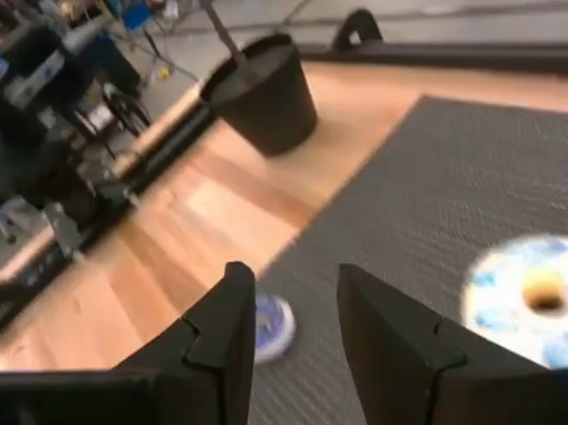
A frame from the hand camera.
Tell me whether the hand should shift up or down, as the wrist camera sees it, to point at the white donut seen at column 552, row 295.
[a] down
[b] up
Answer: a
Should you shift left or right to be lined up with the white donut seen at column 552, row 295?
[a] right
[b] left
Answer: a
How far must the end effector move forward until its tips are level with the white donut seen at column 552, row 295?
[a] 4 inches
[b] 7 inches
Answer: a
